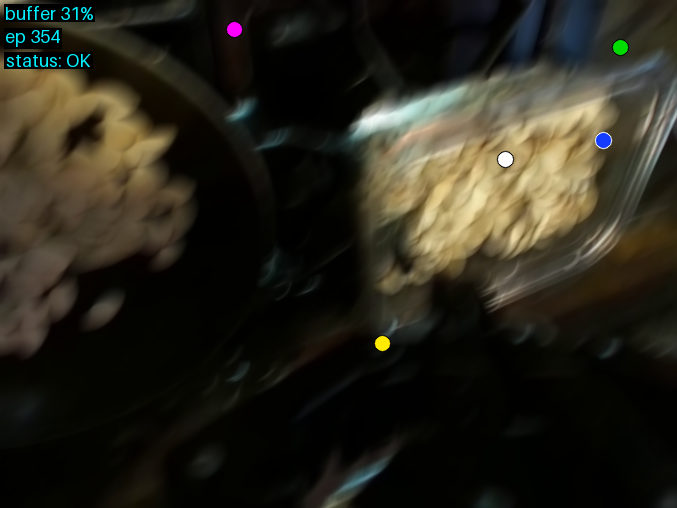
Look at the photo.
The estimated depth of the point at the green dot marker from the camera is 40.9 cm.
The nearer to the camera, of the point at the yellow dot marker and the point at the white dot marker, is the point at the yellow dot marker.
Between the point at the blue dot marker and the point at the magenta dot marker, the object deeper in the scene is the point at the blue dot marker.
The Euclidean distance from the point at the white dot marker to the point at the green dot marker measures 20.4 cm.
